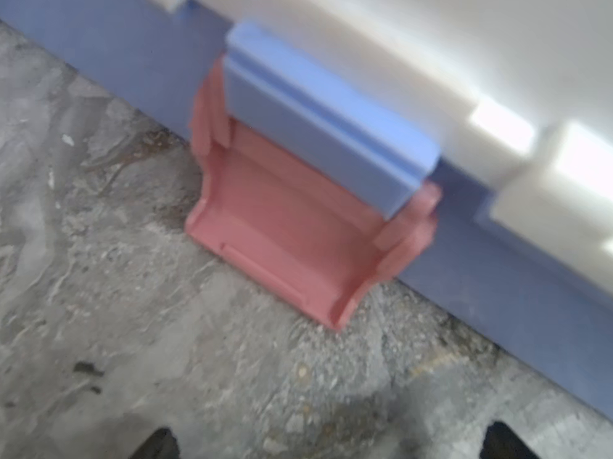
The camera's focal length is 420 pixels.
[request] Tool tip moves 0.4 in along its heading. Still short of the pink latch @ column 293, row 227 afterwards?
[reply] yes
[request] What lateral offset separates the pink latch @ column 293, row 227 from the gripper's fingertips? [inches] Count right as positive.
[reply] -0.3
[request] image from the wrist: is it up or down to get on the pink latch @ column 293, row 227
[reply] up
